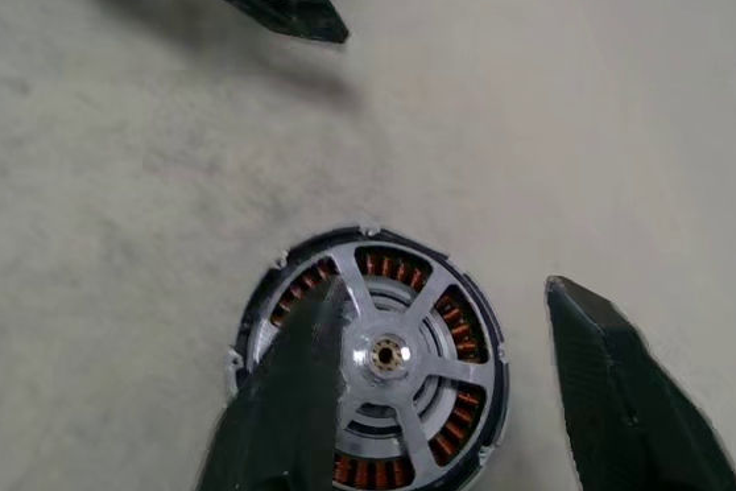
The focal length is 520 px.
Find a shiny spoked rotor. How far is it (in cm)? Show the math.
Pixel: (424, 399)
Edge pixels: (284, 259), (476, 472)
Apparent span = sqrt((476 - 284)^2 + (472 - 259)^2) = 287 px
Real span ≈ 7.5 cm
Distance from the camera = focal length * real span / apparent span = 520 * 7.5 / 287 = 13.6 cm
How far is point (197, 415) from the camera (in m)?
0.154
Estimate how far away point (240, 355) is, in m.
0.122
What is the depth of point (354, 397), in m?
0.134
